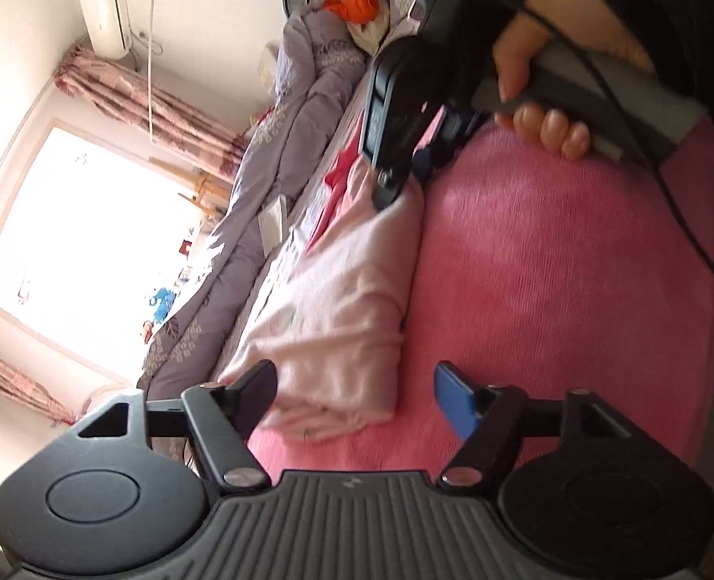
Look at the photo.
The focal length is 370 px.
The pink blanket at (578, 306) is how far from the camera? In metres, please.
Looks like 0.115 metres.
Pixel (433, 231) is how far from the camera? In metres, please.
Looks like 0.214 metres.
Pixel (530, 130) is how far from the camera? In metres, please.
Looks like 0.164 metres.
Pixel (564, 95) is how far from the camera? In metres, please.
Looks like 0.142 metres.
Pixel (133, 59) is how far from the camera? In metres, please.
Looks like 2.030 metres.
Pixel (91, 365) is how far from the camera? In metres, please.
Looks like 2.069 metres.
